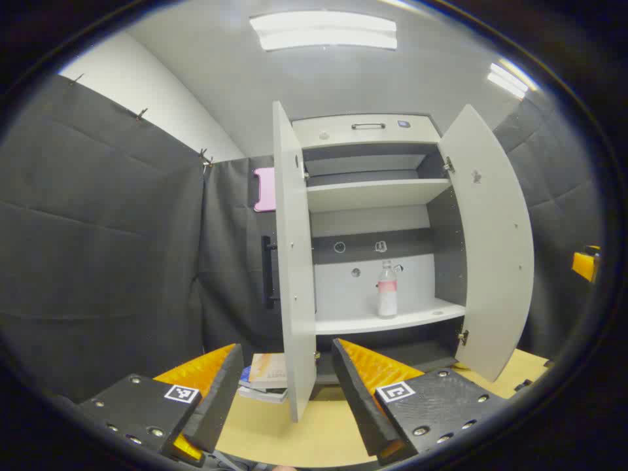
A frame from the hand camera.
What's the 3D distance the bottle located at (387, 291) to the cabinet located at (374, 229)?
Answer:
13in.
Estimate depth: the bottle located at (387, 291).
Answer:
25in.
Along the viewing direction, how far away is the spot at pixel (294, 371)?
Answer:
11in.
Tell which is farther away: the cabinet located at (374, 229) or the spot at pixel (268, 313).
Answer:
The spot at pixel (268, 313).
